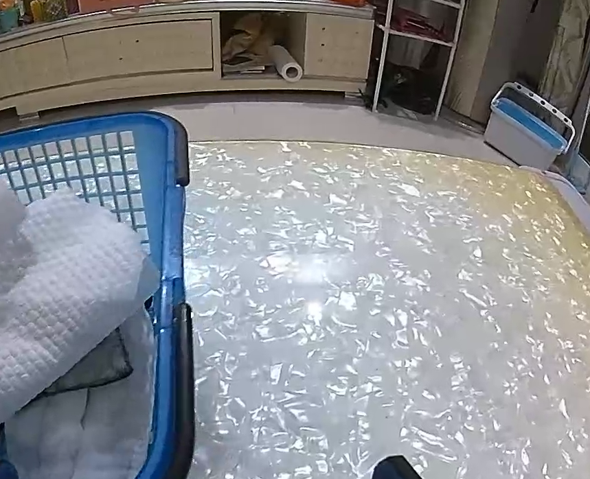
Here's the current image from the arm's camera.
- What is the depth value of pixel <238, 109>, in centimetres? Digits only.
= 152.3
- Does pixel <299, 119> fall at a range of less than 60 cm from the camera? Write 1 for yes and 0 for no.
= 0
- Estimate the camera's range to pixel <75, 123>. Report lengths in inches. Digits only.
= 10.1
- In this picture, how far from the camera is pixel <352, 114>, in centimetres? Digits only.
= 160.2
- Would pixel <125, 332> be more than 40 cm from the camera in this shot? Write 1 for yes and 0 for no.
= 0
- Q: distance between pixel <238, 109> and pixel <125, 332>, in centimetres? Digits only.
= 141.2
